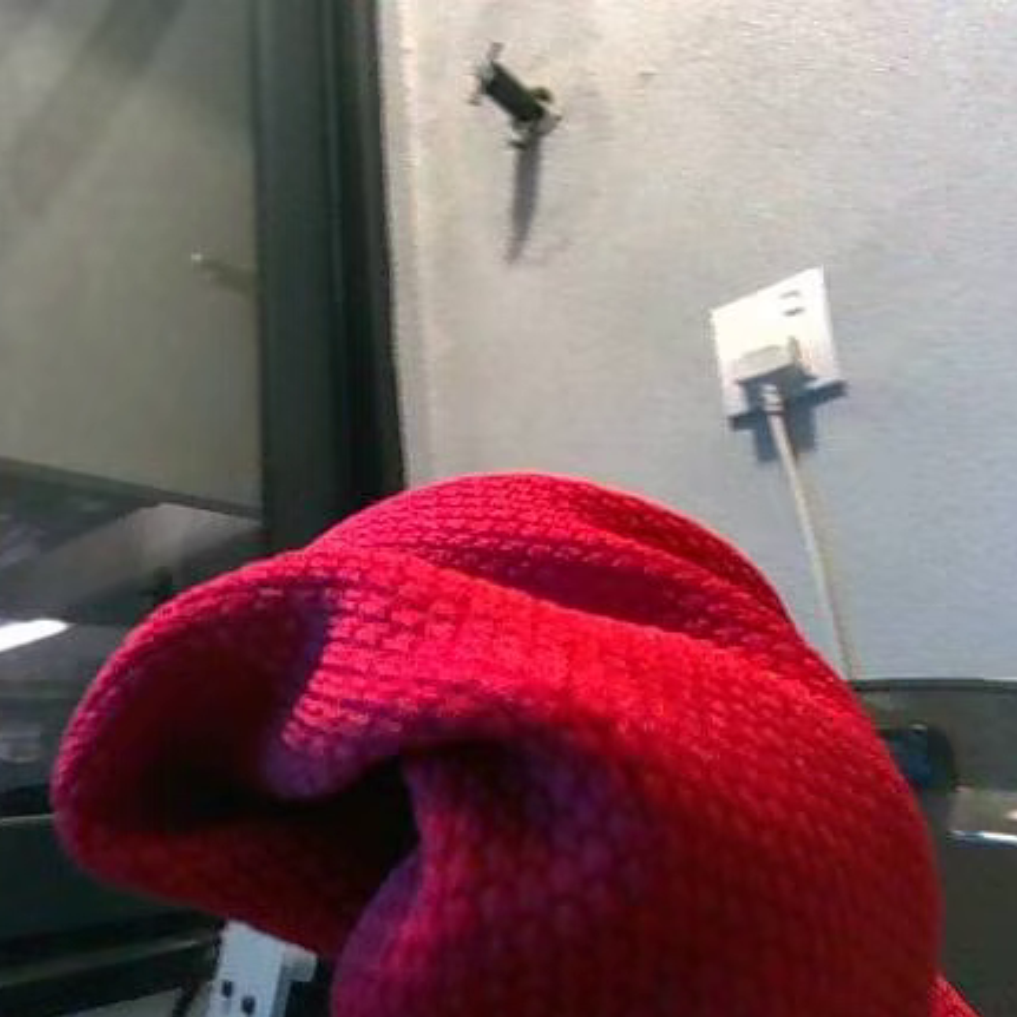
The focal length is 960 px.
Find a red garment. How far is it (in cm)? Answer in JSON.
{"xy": [565, 803], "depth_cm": 6.1}
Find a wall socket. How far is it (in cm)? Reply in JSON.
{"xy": [777, 345], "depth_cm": 64.7}
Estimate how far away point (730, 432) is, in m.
0.665
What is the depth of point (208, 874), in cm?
7.2
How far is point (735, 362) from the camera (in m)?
0.667
